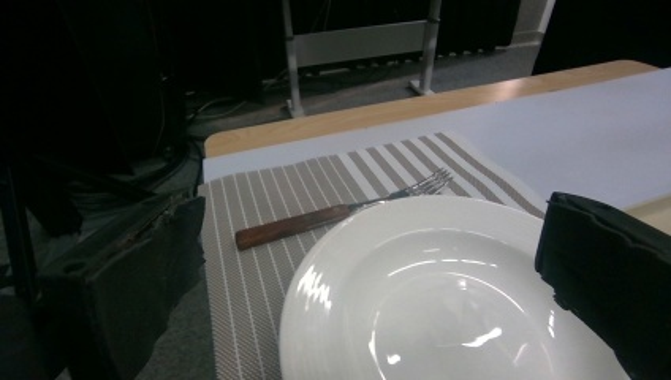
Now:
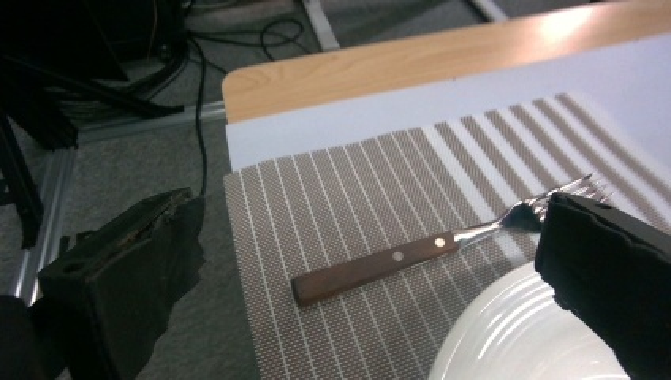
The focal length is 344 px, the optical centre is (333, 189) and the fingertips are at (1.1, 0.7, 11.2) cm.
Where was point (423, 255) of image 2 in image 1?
[325, 217]
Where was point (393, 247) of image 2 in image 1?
[305, 213]
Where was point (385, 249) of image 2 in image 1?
[300, 215]
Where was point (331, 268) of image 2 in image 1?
[262, 226]
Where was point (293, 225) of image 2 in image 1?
[241, 207]
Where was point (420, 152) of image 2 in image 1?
[334, 167]
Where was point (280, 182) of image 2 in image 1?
[236, 187]
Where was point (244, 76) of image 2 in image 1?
[221, 137]
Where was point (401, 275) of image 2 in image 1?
[310, 232]
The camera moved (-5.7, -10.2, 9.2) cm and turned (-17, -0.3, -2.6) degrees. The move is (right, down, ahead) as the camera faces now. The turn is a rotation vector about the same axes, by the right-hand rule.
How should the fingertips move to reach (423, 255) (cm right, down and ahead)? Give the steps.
Match in image 1: (325, 217)
Lens distortion: small
Corrected for the turn = (325, 217) rotated by (17, 0.3, 2.6) degrees = (328, 113)
Shift in y = 113 − 255 = -142 px
Pixels from centre = 113 − 189 = -76 px
Depth = (focal length × move down − pixels from centre × move ahead) / shift = (344 × (-10.2) − (-76) × 9.2) / (-142) = (-3508.8 − (-699.2)) / (-142) = -2809.6 / (-142) = 19.8 cm
Right of the camera = (x − centre x) × depth / focal length = (423 − 333) × 19.8 / 344 = 5.2 cm
Down from the camera = (y − centre y) × depth / focal length = (255 − 189) × 19.8 / 344 = 3.8 cm
From the fingertips = (right, down, depth) − fingertips = (5.2, 3.8, 19.8) − (1.1, 0.7, 11.2) = (4.1, 3.1, 8.6) cm
Between the fingers? no
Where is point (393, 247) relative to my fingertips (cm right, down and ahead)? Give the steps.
Match in image 1: (305, 213)
Lens distortion: small
Corrected for the turn = (305, 213) rotated by (17, 0.3, 2.6) degrees = (307, 108)
Shift in y = 108 − 247 = -139 px
Pixels from centre = 108 − 189 = -81 px
Depth = (focal length × move down − pixels from centre × move ahead) / shift = (344 × (-10.2) − (-81) × 9.2) / (-139) = (-3508.8 − (-745.2)) / (-139) = -2763.6 / (-139) = 19.9 cm
Right of the camera = (x − centre x) × depth / focal length = (393 − 333) × 19.9 / 344 = 3.5 cm
Down from the camera = (y − centre y) × depth / focal length = (247 − 189) × 19.9 / 344 = 3.4 cm
From the fingertips = (right, down, depth) − fingertips = (3.5, 3.4, 19.9) − (1.1, 0.7, 11.2) = (2.4, 2.7, 8.7) cm
Between the fingers? no
